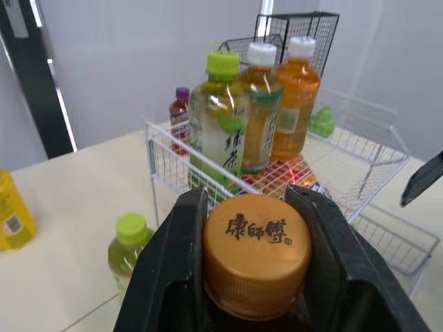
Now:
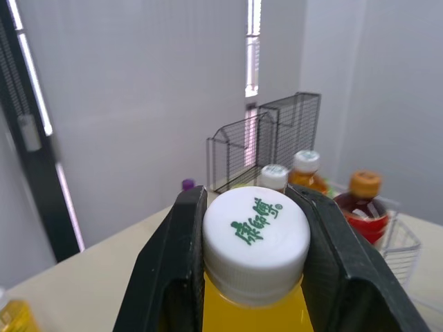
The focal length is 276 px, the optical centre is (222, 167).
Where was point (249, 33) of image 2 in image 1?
out of view
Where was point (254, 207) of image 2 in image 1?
moved
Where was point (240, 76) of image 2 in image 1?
out of view
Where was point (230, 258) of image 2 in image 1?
moved
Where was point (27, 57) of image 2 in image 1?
out of view
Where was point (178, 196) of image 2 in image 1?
on the gripper
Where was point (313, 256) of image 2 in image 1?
on the gripper
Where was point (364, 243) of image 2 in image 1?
on the gripper
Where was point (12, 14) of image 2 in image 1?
out of view
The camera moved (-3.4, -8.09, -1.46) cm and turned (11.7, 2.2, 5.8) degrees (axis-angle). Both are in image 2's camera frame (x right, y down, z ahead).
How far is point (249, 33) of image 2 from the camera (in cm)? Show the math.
Match in image 1: out of view, so can't triangulate
Estimated depth ≈ 105.4 cm
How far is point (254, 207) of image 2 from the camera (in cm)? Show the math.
Match in image 1: it moved, so can't triangulate
Estimated depth ≈ 8.3 cm
